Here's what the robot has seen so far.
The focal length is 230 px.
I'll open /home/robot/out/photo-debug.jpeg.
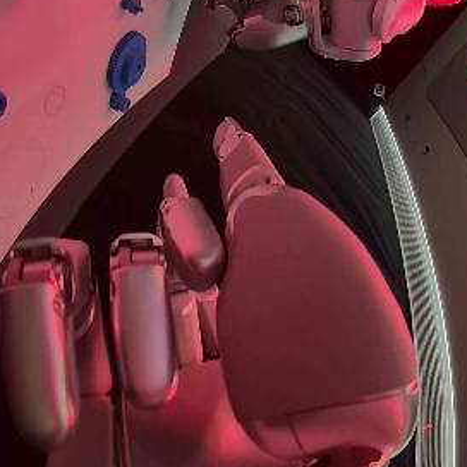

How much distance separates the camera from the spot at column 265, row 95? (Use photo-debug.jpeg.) approx. 1.22 m
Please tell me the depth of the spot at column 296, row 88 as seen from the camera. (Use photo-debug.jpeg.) approx. 1.52 m
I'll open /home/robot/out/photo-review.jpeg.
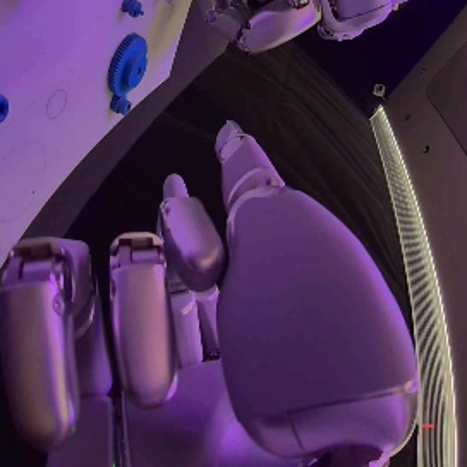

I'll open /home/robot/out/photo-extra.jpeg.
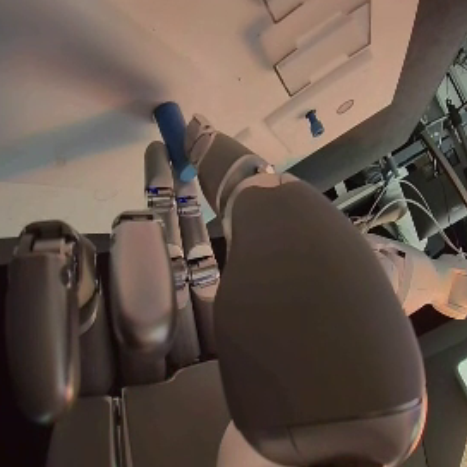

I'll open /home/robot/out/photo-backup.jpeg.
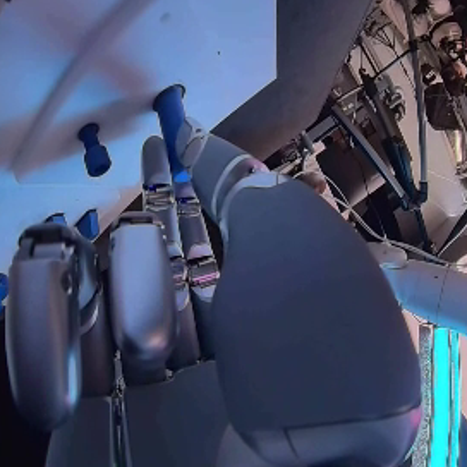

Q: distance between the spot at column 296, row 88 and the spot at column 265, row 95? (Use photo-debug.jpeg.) approx. 0.46 m
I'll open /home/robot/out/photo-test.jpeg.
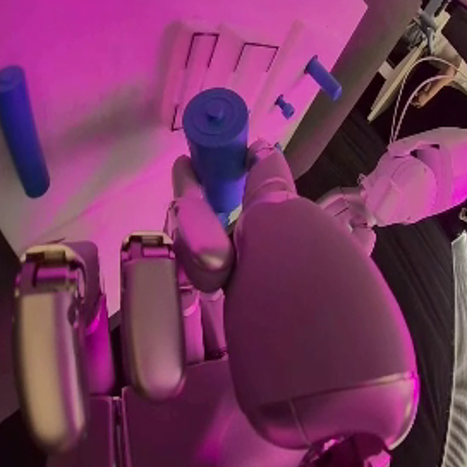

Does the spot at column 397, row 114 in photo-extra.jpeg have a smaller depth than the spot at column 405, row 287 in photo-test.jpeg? yes
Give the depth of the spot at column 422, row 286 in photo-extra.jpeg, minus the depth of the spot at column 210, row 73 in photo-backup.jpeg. 0.20 m
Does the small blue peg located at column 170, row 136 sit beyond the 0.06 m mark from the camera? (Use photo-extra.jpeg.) yes
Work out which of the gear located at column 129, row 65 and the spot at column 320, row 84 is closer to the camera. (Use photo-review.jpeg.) the gear located at column 129, row 65
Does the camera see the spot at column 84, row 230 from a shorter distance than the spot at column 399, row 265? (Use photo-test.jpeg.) yes
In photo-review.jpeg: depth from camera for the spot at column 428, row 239 approx. 1.35 m
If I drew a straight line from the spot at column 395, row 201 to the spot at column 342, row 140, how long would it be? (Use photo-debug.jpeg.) approx. 0.73 m
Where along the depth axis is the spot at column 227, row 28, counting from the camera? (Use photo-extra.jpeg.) approx. 0.11 m
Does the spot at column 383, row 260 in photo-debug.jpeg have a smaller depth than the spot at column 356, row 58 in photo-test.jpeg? no
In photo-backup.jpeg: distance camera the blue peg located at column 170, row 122 approx. 0.12 m
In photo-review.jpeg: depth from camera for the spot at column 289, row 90 approx. 1.44 m
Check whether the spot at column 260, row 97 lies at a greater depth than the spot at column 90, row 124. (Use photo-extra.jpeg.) yes
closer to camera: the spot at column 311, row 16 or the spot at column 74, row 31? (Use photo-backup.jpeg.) the spot at column 74, row 31
